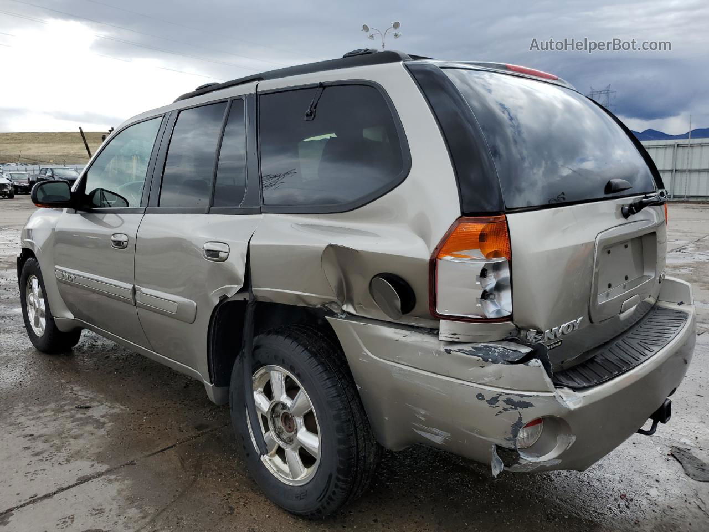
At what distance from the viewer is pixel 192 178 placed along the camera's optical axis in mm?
2961

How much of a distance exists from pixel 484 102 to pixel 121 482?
2.40m

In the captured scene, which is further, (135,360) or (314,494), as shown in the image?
(135,360)

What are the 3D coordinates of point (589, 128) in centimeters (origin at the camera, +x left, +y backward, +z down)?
(-102, -250, -60)

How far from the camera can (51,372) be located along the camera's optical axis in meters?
4.31

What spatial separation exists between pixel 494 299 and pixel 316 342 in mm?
779

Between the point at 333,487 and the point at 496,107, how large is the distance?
1.58m

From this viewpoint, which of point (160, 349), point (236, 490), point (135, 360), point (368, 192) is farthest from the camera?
point (135, 360)

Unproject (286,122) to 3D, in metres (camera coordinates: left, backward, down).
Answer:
(0.30, -2.55, -0.64)

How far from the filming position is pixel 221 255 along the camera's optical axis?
2580 millimetres

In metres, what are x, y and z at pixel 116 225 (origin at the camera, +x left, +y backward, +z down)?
(1.40, -3.37, -0.24)

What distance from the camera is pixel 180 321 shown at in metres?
2.90

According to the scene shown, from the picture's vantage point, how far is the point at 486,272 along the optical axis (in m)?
1.87

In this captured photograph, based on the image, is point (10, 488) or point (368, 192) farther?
point (10, 488)

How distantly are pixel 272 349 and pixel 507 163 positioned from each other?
1.20 metres

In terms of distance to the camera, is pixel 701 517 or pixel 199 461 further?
pixel 199 461

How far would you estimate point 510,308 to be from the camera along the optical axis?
6.17ft

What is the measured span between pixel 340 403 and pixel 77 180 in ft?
9.20

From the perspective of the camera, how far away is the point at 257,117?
2.67 m

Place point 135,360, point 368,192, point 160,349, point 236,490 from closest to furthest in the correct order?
point 368,192
point 236,490
point 160,349
point 135,360

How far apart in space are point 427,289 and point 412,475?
4.31ft

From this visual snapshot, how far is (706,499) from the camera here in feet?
8.52

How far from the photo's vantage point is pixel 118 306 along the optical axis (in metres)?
3.41
